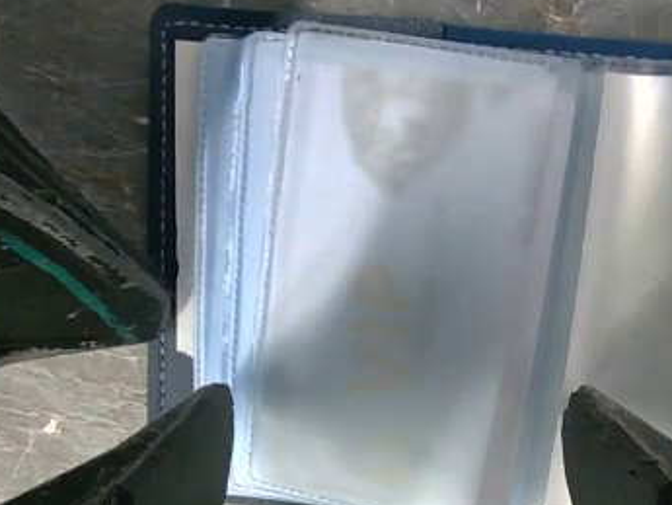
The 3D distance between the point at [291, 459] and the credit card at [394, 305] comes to 1.6 inches.
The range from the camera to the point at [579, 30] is 5.7 inches.
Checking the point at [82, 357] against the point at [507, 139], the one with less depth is the point at [507, 139].
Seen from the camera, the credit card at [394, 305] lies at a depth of 5.8 inches.
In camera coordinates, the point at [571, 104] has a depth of 5.5 inches.
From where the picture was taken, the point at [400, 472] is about 6.0 inches away.
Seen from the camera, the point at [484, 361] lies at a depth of 5.7 inches.
